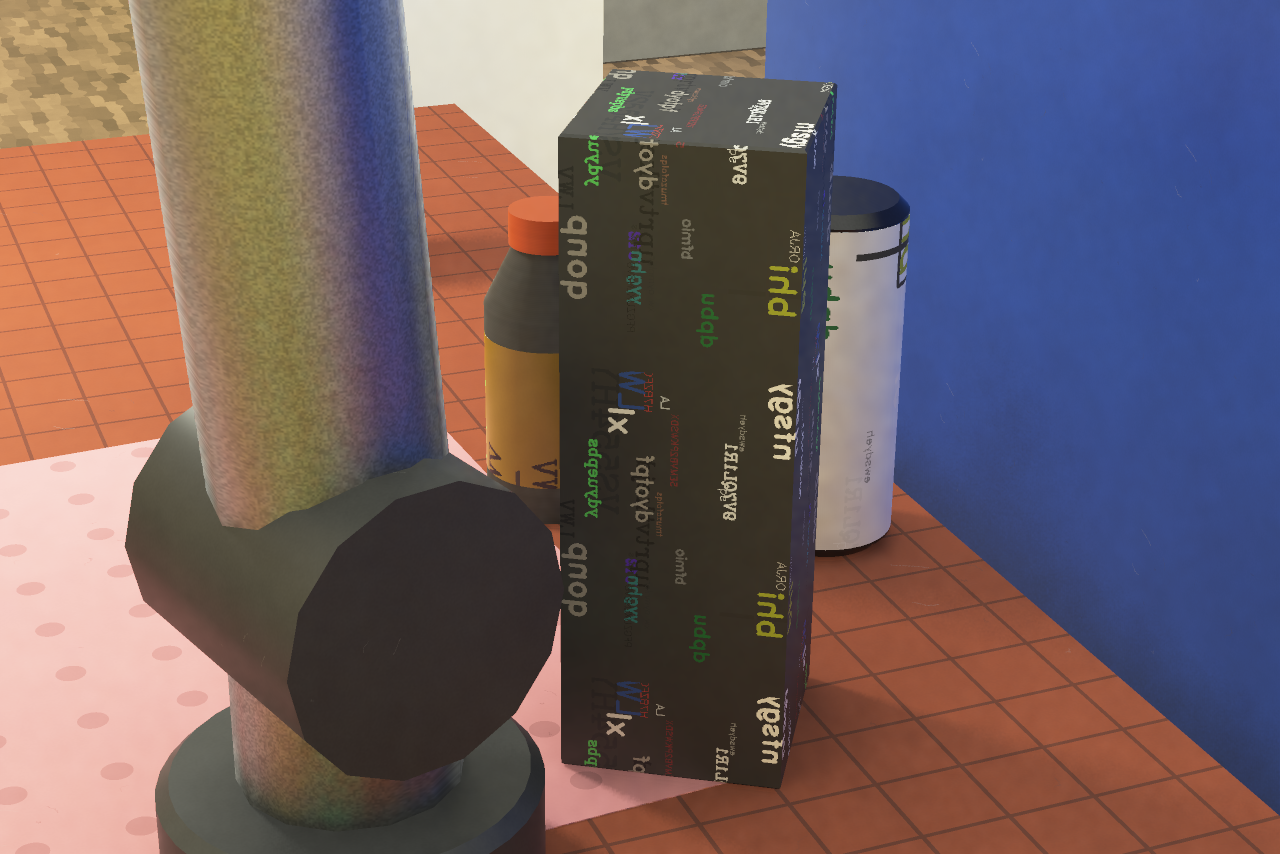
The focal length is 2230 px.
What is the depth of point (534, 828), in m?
0.63
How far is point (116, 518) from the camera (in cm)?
85.4
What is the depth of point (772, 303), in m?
0.62
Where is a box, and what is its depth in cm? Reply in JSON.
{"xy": [691, 418], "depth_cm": 64.4}
